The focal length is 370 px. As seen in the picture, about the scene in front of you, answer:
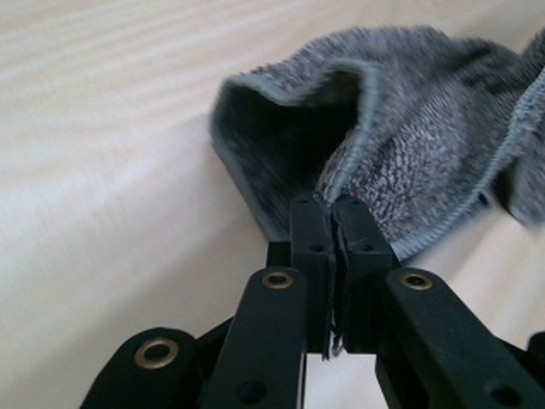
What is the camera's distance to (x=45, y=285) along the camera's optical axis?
0.13 metres

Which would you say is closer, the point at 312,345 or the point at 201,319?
the point at 312,345

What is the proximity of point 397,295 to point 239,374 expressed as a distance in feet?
0.10

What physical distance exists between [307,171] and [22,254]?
116 millimetres

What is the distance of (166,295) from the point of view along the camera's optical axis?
14.0 cm

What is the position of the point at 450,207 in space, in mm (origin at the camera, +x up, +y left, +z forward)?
(-1, -94, 189)

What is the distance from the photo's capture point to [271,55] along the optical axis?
8.46 inches

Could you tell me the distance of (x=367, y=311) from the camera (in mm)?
77

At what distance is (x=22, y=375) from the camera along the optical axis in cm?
11.8

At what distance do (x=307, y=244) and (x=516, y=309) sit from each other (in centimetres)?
16.6

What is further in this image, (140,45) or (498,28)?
(498,28)

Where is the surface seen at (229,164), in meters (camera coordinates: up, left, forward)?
(0.018, 0.019, 0.169)

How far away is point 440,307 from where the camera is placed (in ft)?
0.20

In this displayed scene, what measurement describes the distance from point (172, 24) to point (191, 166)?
0.09 m

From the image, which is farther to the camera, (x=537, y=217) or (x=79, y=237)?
(x=537, y=217)

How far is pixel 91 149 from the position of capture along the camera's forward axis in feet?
0.52

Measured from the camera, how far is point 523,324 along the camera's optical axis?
0.604 feet

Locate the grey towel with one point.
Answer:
(435, 128)
